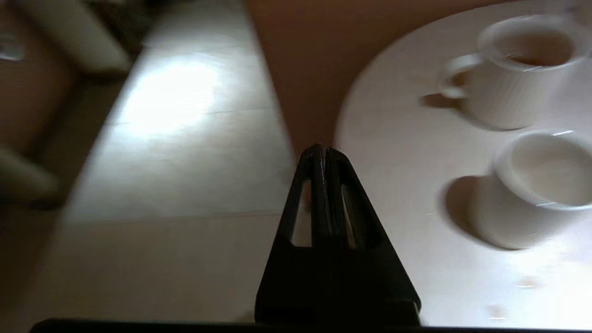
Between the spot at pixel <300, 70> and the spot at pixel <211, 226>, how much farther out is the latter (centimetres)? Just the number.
55.4

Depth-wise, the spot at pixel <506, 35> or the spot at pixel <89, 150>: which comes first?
spot at pixel <506, 35>

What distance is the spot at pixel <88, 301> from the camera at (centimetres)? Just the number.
118.8

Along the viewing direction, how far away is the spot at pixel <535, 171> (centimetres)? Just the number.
27.6

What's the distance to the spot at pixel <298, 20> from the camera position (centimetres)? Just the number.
59.4

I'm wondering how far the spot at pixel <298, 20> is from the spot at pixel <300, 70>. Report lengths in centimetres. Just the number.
12.1

